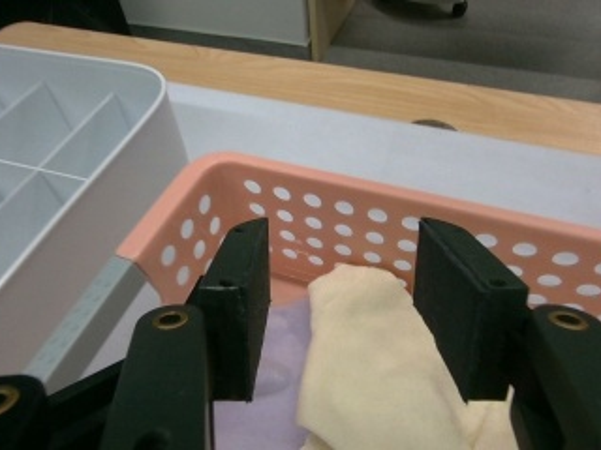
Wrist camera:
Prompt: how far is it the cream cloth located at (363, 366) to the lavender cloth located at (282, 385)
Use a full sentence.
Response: A string stretched from the cream cloth located at (363, 366) to the lavender cloth located at (282, 385) would measure 0.042 meters.

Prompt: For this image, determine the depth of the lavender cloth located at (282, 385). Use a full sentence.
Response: The camera's distance to the lavender cloth located at (282, 385) comes out to 0.188 meters.

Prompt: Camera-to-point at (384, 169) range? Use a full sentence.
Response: The photo places the point at (384, 169) at a depth of 0.288 meters.

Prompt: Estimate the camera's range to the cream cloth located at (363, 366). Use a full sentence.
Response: In this image, the depth of the cream cloth located at (363, 366) is roughly 0.170 meters.

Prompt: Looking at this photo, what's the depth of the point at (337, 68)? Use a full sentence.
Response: The point at (337, 68) has a depth from the camera of 0.407 meters.

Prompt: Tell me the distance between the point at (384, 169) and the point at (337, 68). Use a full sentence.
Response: Measured in 3D, the distance from the point at (384, 169) to the point at (337, 68) is 0.169 meters.

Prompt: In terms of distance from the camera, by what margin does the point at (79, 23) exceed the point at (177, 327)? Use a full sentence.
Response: From the viewpoint, the point at (79, 23) is farther than the point at (177, 327) by approximately 1.227 meters.

